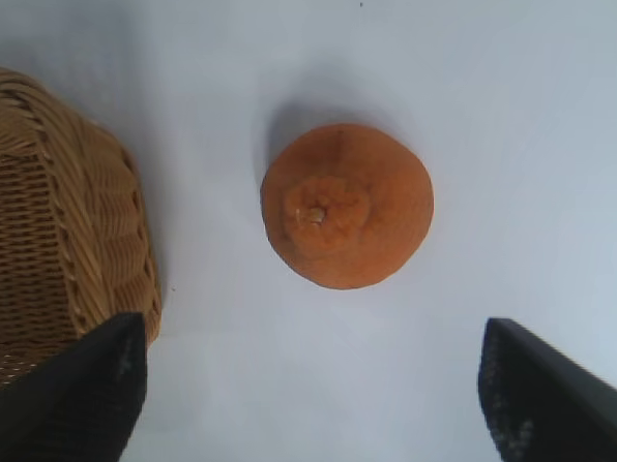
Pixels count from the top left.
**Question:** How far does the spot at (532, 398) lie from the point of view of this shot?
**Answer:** ~0.098 m.

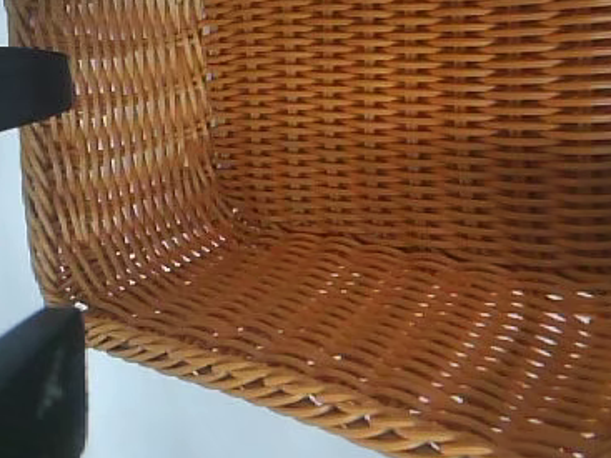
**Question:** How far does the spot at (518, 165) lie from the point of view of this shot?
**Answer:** ~0.290 m.

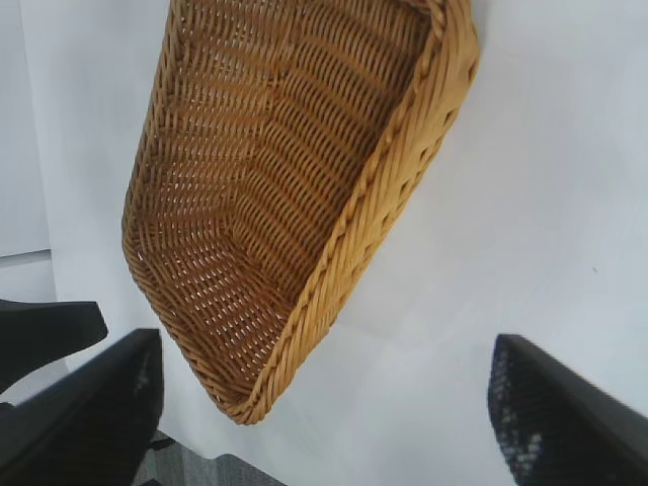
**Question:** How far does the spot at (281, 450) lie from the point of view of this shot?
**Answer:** ~0.408 m.

